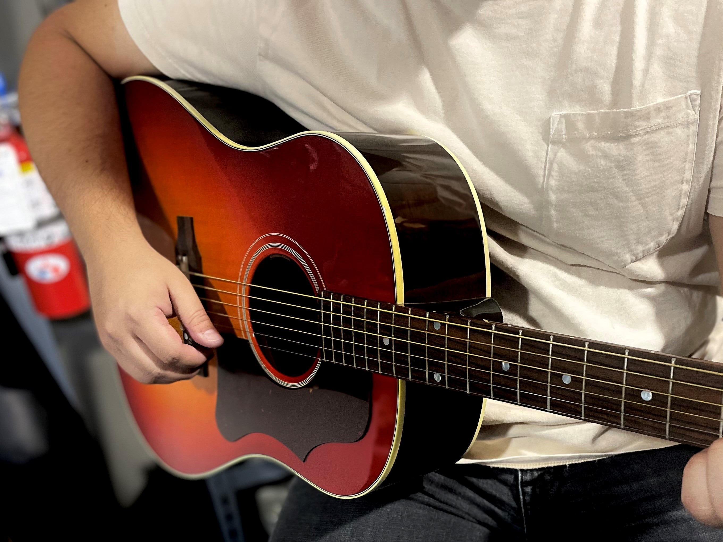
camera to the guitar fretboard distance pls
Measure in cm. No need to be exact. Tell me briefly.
Roughly 67cm from the viewpoint.
